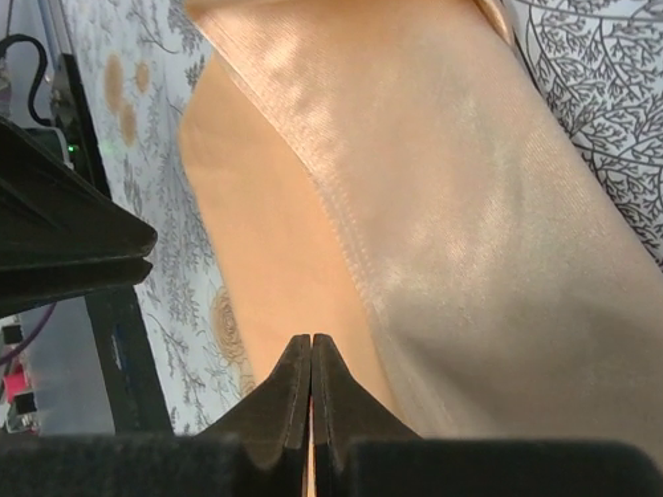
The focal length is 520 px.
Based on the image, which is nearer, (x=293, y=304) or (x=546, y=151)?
(x=546, y=151)

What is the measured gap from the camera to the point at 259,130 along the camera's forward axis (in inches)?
8.59

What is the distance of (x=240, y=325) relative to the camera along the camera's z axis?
232 mm

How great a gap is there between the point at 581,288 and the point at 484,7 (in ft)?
0.243

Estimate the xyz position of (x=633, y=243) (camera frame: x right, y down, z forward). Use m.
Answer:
(0.066, -0.001, 0.116)

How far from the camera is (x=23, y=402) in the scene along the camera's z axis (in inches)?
29.23

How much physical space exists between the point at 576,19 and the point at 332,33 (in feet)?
0.255

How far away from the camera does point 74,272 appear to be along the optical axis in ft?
0.734

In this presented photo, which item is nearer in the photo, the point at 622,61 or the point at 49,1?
the point at 622,61

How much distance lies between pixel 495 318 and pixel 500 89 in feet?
0.190

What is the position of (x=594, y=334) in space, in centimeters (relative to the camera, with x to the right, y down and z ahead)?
(6.1, 2.0, 12.1)

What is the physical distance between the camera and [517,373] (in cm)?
13.5

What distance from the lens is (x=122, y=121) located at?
36.2cm

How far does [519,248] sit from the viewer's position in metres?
0.132

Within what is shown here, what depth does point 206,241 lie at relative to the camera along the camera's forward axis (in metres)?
0.279

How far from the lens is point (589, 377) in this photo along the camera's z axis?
123 mm

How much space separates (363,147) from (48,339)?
1.946ft

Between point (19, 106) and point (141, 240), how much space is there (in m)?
0.540

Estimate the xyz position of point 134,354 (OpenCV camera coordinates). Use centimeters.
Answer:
(-14.7, 7.9, 38.0)

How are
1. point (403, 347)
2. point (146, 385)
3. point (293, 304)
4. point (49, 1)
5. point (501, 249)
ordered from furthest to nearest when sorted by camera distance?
1. point (49, 1)
2. point (146, 385)
3. point (293, 304)
4. point (403, 347)
5. point (501, 249)

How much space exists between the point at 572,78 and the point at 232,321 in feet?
0.621

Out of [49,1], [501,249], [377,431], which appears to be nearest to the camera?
[377,431]

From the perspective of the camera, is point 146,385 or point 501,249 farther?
point 146,385
